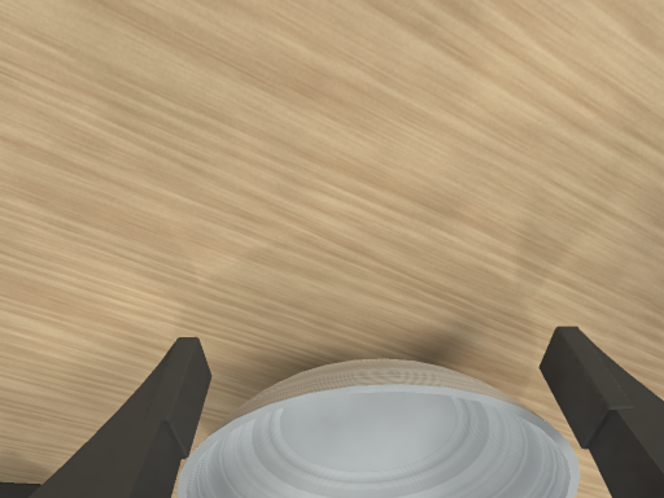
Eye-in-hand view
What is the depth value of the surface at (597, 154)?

0.104 m, roughly.

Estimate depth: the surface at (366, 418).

Looks like 0.161 m.

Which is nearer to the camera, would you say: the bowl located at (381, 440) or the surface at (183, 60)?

The surface at (183, 60) is closest.

